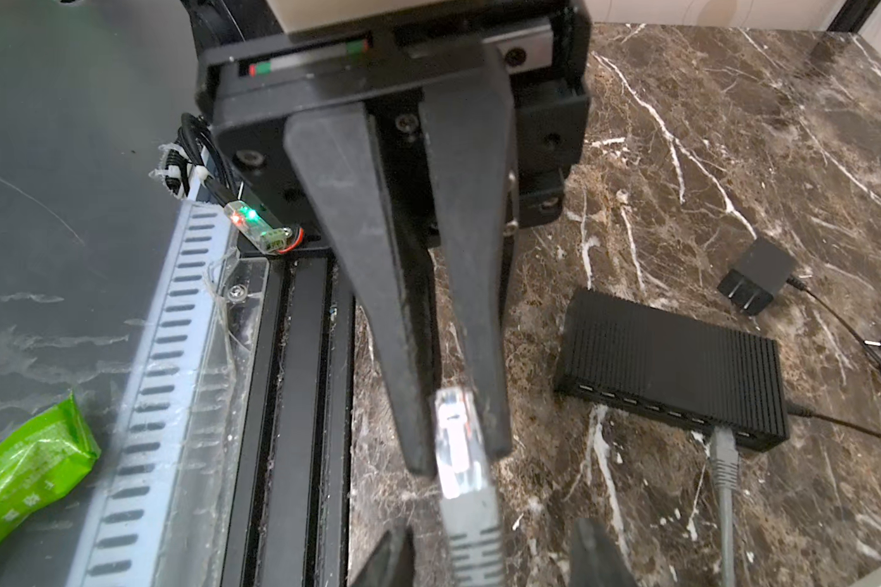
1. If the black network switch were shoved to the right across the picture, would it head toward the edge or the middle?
the edge
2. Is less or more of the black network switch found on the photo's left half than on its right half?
less
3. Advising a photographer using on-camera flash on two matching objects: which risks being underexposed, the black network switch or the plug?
the black network switch
